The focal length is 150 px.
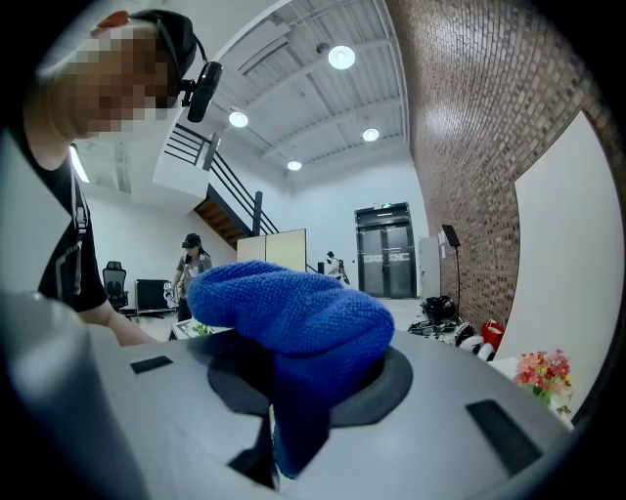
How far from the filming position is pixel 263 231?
14.138 feet

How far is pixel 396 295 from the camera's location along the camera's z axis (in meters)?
4.55

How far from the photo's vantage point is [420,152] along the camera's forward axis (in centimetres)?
333.8

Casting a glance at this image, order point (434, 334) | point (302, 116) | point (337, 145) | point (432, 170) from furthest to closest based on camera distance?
point (337, 145)
point (302, 116)
point (432, 170)
point (434, 334)

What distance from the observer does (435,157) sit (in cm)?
236.6

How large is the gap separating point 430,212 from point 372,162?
3060 mm

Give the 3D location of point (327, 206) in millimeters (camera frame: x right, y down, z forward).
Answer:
(587, -1643, 5976)

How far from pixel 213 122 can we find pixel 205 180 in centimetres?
329.3

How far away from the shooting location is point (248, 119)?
393.1 cm

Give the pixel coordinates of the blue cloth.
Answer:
[294,308]

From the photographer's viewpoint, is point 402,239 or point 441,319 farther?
point 402,239

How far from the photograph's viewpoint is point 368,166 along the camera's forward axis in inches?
206.79

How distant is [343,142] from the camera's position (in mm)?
5231

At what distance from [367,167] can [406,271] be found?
4.22m

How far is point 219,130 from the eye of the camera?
12.616 ft

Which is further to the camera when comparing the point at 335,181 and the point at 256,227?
the point at 335,181

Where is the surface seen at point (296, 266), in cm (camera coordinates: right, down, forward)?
(-27.5, 34.3, 248.0)

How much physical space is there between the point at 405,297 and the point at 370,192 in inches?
156.62
